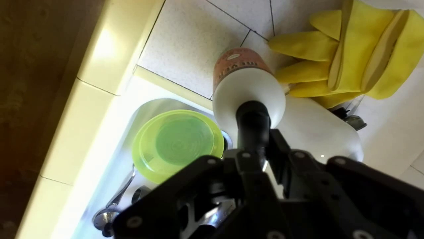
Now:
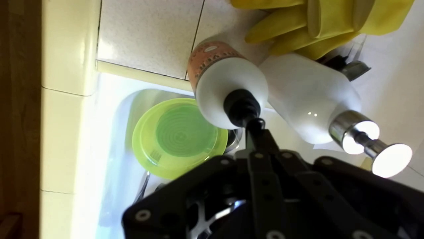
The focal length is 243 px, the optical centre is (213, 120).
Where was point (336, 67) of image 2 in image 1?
[342, 118]
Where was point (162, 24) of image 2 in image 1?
[205, 47]
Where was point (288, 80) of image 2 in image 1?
[307, 123]
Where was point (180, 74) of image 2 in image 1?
[207, 94]
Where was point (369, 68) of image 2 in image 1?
[365, 124]
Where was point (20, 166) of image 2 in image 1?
out of view
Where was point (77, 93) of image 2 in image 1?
[110, 91]
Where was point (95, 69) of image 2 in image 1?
[131, 73]
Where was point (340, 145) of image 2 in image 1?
hidden
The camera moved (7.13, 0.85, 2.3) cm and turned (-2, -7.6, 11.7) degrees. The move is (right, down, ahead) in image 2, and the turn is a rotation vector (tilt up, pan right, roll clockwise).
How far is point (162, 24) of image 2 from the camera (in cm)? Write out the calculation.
In image 1: (205, 47)
Lens distortion: small
With the camera's turn undone = (205, 47) rotated by (2, 7.6, -11.7) degrees = (221, 38)
Disparity in x = 221 - 162 = 59 px
Pixels from centre = 221 - 213 = 8 px
Depth = (focal length * move right - pixels from centre * move ahead) / disparity = (243 * 7.13 - 8 * 2.3) / 59 = (1732.59 - 18.4) / 59 = 1714.19 / 59 = 29.1 cm
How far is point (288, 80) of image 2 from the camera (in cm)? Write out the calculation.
In image 1: (307, 123)
Lens distortion: small
With the camera's turn undone = (307, 123) rotated by (2, 7.6, -11.7) degrees = (344, 91)
Disparity in x = 344 - 288 = 56 px
Pixels from centre = 344 - 213 = 131 px
Depth = (focal length * move right - pixels from centre * move ahead) / disparity = (243 * 7.13 - 131 * 2.3) / 56 = (1732.59 - 301.3) / 56 = 1431.29 / 56 = 25.6 cm
